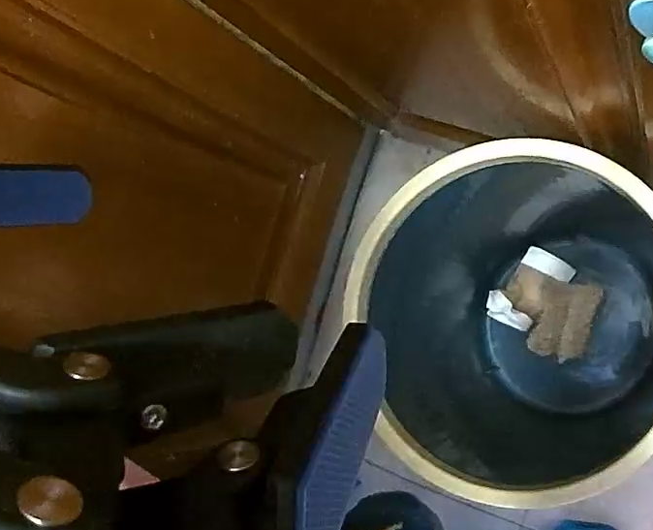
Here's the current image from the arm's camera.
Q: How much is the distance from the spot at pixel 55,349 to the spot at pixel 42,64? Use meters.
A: 0.309
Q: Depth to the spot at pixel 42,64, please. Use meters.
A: 0.327
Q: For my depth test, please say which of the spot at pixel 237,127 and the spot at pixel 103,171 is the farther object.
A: spot at pixel 237,127
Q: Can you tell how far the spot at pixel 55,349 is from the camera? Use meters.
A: 0.081
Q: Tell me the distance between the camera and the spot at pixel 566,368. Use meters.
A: 0.557
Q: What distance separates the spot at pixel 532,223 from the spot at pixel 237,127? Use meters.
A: 0.272
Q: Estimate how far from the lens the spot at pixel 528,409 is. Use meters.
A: 0.560
